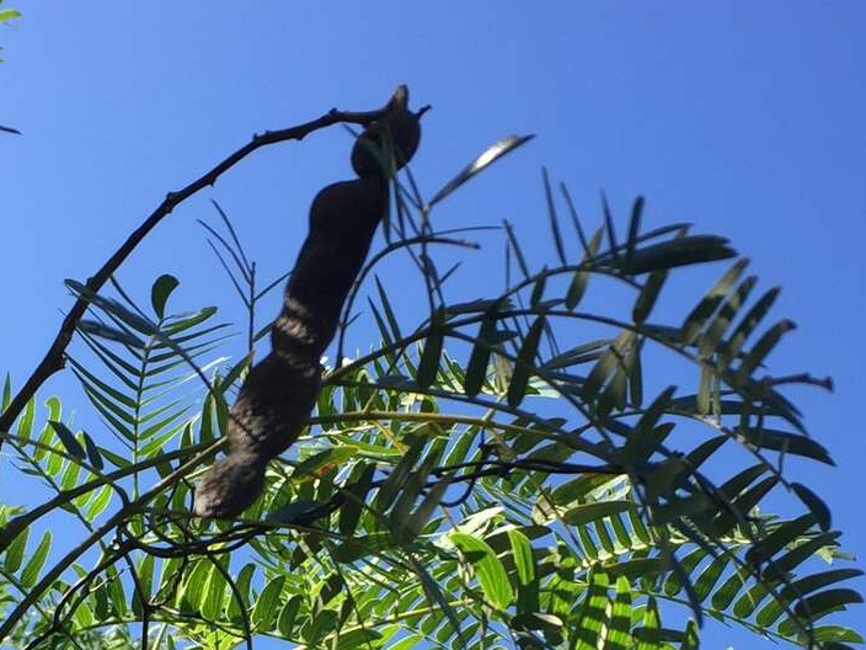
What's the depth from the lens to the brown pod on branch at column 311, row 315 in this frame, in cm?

The depth is 62.0 cm.

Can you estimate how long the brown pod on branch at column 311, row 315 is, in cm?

11.3 cm end to end.

